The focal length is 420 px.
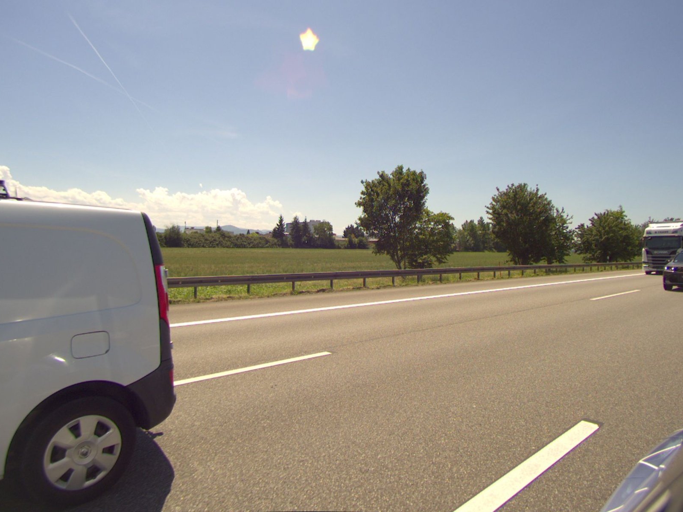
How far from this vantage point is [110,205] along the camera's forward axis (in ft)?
8.86

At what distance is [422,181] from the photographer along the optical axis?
92.8 ft

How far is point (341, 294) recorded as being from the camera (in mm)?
14989

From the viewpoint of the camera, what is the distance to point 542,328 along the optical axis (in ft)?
27.8

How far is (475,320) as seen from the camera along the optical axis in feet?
31.3

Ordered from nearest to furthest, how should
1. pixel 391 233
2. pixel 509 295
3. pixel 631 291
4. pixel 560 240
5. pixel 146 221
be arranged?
pixel 146 221 < pixel 509 295 < pixel 631 291 < pixel 391 233 < pixel 560 240

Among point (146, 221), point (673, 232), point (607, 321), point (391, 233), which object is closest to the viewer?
point (146, 221)

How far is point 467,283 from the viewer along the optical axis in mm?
20285

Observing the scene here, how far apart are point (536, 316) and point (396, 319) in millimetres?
3323

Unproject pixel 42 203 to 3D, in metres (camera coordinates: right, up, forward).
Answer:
(-1.82, 0.31, 2.46)

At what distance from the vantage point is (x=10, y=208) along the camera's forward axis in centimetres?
234

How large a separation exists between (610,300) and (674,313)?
10.0ft

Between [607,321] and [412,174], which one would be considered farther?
[412,174]

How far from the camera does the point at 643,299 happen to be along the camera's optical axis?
45.9 ft

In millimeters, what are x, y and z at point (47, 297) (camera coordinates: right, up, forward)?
(-1710, -231, 2357)

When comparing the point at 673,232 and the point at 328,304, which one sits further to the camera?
the point at 673,232

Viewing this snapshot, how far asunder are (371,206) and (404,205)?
2.15m

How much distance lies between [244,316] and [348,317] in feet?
8.34

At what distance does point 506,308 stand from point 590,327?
2924 millimetres

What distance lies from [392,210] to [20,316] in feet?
94.7

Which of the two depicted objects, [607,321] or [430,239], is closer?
[607,321]

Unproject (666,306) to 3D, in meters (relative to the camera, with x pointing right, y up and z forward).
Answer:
(8.82, -1.32, 12.17)

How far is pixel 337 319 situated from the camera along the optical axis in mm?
9470
